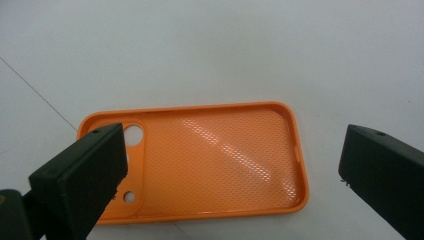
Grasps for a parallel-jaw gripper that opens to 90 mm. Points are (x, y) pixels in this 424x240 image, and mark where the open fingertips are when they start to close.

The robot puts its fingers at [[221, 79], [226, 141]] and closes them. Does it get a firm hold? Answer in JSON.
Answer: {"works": true}

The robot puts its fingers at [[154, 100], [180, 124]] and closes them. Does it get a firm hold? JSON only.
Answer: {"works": false, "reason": "slips"}

